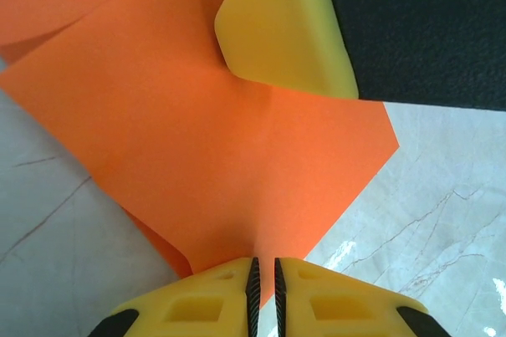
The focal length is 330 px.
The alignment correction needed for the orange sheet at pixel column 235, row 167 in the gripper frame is 0.8 centimeters left and 2.8 centimeters up.
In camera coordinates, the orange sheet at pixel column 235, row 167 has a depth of 9.1 centimeters.
